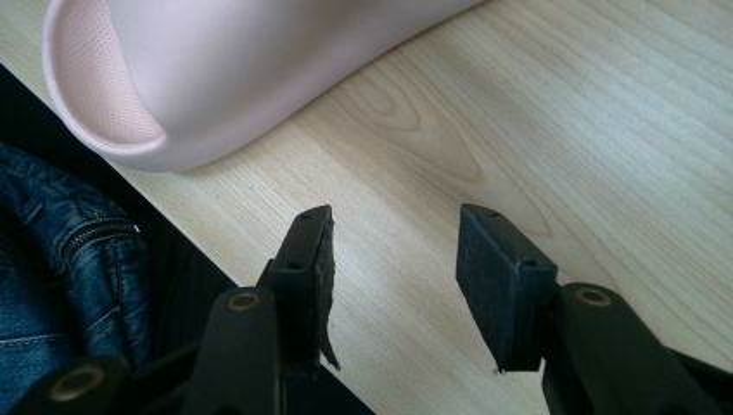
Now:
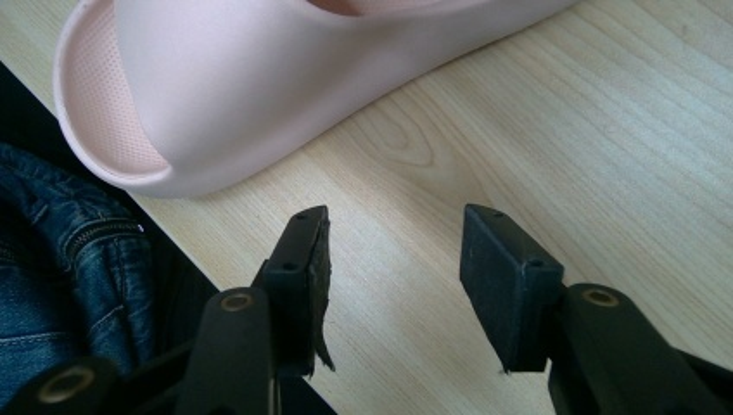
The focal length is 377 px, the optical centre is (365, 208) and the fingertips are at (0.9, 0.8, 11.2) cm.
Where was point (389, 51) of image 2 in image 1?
[374, 15]
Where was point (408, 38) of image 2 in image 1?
[392, 3]
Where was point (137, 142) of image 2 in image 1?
[130, 112]
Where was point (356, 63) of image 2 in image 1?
[343, 24]
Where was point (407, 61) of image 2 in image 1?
[390, 26]
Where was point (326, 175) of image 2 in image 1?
[317, 143]
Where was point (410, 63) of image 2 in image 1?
[394, 28]
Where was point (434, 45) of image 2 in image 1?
[416, 10]
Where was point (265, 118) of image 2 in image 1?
[254, 86]
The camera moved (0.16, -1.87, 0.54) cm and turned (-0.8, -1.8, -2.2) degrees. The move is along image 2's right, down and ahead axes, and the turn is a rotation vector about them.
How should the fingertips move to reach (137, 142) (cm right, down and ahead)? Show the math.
In image 1: (130, 112)
Lens distortion: small
Corrected for the turn = (130, 112) rotated by (0.8, 1.8, 2.2) degrees = (149, 100)
Shift in y = 100 - 142 = -42 px
Pixels from centre = 100 - 208 = -108 px
Depth = (focal length * move down - pixels from centre * move ahead) / shift = (377 * (-1.87) - (-108) * 0.54) / (-42) = (-704.99 - (-58.32)) / (-42) = -646.67 / (-42) = 15.4 cm
Right of the camera = (x - centre x) * depth / focal length = (137 - 365) * 15.4 / 377 = -9.3 cm
Down from the camera = (y - centre y) * depth / focal length = (142 - 208) * 15.4 / 377 = -2.7 cm
Offset = (right, down, depth) - fingertips = (-9.3, -2.7, 15.4) - (0.9, 0.8, 11.2) = (-10.2, -3.5, 4.2) cm
If I closed now, would that point be between the fingertips? no
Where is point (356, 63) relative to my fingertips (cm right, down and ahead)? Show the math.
In image 1: (343, 24)
Lens distortion: small
Corrected for the turn = (343, 24) rotated by (0.8, 1.8, 2.2) degrees = (362, 17)
Shift in y = 17 - 63 = -46 px
Pixels from centre = 17 - 208 = -191 px
Depth = (focal length * move down - pixels from centre * move ahead) / shift = (377 * (-1.87) - (-191) * 0.54) / (-46) = (-704.99 - (-103.14)) / (-46) = -601.85 / (-46) = 13.1 cm
Right of the camera = (x - centre x) * depth / focal length = (356 - 365) * 13.1 / 377 = -0.3 cm
Down from the camera = (y - centre y) * depth / focal length = (63 - 208) * 13.1 / 377 = -5.0 cm
Offset = (right, down, depth) - fingertips = (-0.3, -5.0, 13.1) - (0.9, 0.8, 11.2) = (-1.2, -5.8, 1.9) cm
If I closed now, would that point be between the fingertips? no
